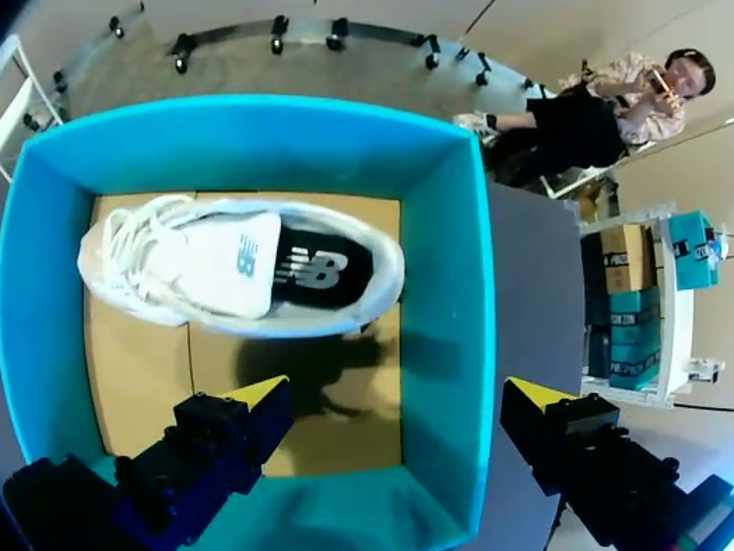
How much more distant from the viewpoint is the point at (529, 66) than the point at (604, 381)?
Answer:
34.2 cm
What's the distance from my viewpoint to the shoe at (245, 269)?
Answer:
16.4 cm
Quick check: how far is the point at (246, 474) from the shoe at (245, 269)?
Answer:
11.8 cm
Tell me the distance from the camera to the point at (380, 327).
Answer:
28.2 cm
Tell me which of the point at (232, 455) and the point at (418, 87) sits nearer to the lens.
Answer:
the point at (232, 455)
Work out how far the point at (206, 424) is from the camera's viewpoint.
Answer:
6.8 cm
